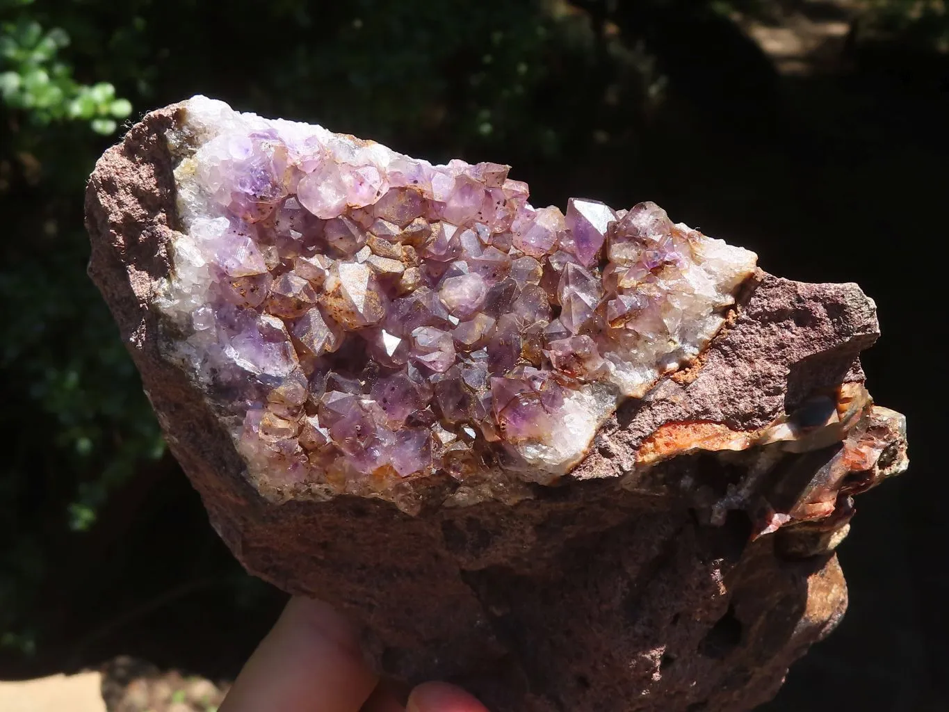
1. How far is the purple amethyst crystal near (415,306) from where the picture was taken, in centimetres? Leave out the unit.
26.9
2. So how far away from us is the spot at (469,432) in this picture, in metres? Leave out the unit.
0.272
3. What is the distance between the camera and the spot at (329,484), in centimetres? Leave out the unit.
27.3
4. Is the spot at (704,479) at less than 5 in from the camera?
no
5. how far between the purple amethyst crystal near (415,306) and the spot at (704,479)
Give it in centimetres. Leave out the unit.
7.0
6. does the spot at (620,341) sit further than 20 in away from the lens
no
